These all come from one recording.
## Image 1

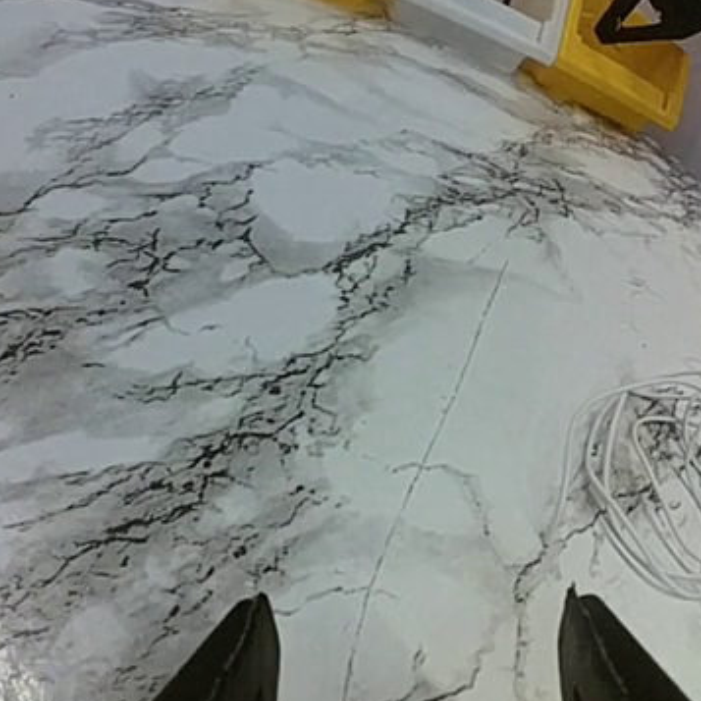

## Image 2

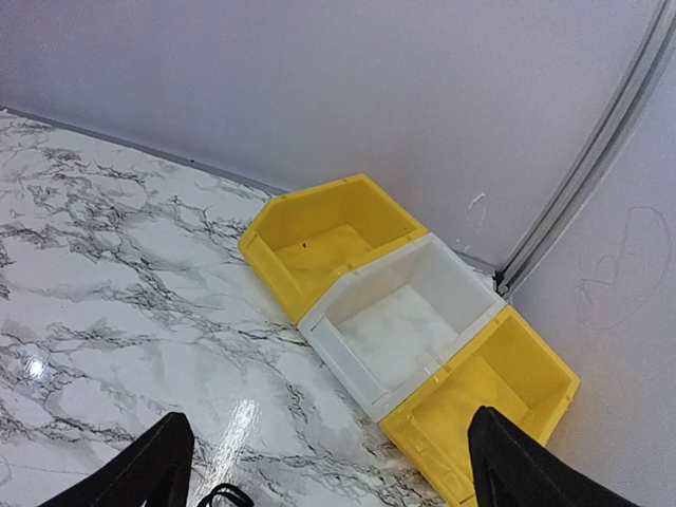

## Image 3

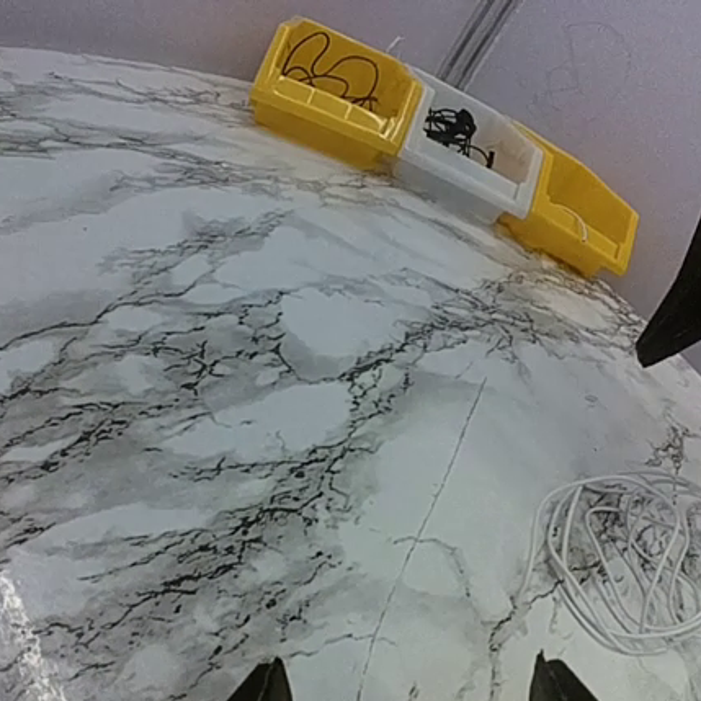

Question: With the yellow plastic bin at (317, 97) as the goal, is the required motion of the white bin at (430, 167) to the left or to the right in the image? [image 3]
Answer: Left.

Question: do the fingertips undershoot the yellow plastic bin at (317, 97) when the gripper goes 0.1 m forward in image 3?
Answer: Yes.

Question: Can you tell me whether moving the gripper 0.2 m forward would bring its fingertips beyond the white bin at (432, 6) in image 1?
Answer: No.

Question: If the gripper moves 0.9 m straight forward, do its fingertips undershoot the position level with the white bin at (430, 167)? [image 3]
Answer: No.

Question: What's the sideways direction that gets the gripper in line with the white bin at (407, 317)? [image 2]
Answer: Right.

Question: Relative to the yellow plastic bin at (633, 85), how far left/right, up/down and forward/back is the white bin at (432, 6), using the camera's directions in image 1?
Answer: 0.150 m to the left, 0.028 m up and 0.062 m back.

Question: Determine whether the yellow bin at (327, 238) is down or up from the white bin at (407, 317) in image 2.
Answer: Up.

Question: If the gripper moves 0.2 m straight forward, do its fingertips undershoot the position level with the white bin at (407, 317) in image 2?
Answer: Yes.

